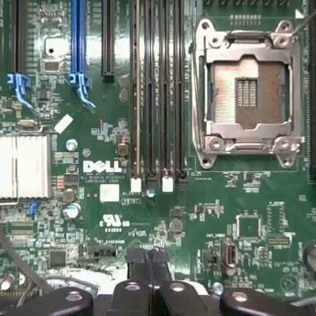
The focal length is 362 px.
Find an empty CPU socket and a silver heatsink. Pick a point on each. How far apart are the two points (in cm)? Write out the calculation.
Empty CPU socket: at (245, 94), depth ≈ 24.9 cm
Silver heatsink: at (15, 166), depth ≈ 24.1 cm
Offset in the image plane ≈ 16.4 cm
Depth offset = 24.9 - 24.1 = 0.8 cm
Total distance = √(offset in the image plane² + depth offset²) = √(16.4² + 0.8²) = 16.4 cm
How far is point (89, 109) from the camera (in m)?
0.250
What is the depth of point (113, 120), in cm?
25.0
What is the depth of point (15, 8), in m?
0.245
